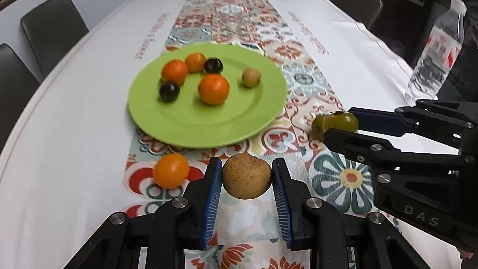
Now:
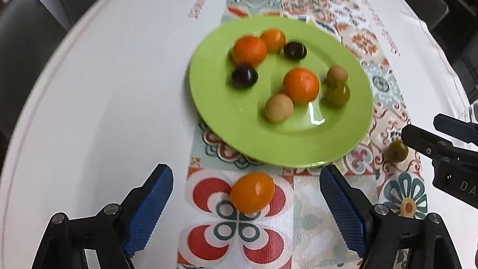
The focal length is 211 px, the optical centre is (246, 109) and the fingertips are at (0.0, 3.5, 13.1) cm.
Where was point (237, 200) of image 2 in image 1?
[158, 179]
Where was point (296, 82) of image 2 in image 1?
[206, 86]
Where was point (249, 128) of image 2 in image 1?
[173, 126]
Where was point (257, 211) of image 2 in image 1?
[178, 189]
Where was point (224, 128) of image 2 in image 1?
[154, 129]
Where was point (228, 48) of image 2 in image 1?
[159, 73]
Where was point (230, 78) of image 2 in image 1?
[160, 94]
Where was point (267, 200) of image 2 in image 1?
[182, 176]
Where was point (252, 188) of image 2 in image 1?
[168, 167]
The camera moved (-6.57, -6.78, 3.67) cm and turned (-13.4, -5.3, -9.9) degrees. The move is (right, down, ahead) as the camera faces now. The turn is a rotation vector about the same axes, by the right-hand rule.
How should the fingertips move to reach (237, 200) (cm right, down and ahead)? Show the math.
Match in image 1: (158, 179)
Lens distortion: large, but it has little effect on this depth
Without the rotation = (158, 179) rotated by (13.4, 5.3, 9.9) degrees = (177, 113)
Parallax in y = 113 − 200 = -87 px
Pixels from centre = 113 − 109 = 4 px
Depth = (focal length × move down − pixels from centre × move ahead) ÷ parallax = (211 × (-6.78) − 4 × 3.67) ÷ (-87) = (-1430.58 − 14.68) ÷ (-87) = -1445.26 ÷ (-87) = 16.6 cm
Right of the camera ≈ -0.8 cm
Down from the camera ≈ 7.6 cm
Offset = (right, down, depth) − fingertips = (-0.8, 7.6, 16.6) − (0.0, 3.5, 13.1) = (-0.8, 4.1, 3.5) cm
Would the fingertips close on that exact spot? no
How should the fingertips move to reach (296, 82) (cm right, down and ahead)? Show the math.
Match in image 1: (206, 86)
Lens distortion: small
Without the rotation = (206, 86) rotated by (13.4, 5.3, 9.9) degrees = (233, 29)
Parallax in x = 233 − 296 = -63 px
Pixels from centre = 233 − 246 = -13 px
Depth = (focal length × move right − pixels from centre × move ahead) ÷ parallax = (211 × (-6.57) − (-13) × 3.67) ÷ (-63) = (-1386.27 − (-47.71)) ÷ (-63) = -1338.56 ÷ (-63) = 21.2 cm
Right of the camera = (x − centre x) × depth ÷ focal length = (296 − 246) × 21.2 ÷ 211 = 5.0 cm
Down from the camera = (y − centre y) × depth ÷ focal length = (82 − 109) × 21.2 ÷ 211 = -2.7 cm
Offset = (right, down, depth) − fingertips = (5.0, -2.7, 21.2) − (0.0, 3.5, 13.1) = (5.0, -6.2, 8.1) cm
Would the fingertips close on that exact spot? no
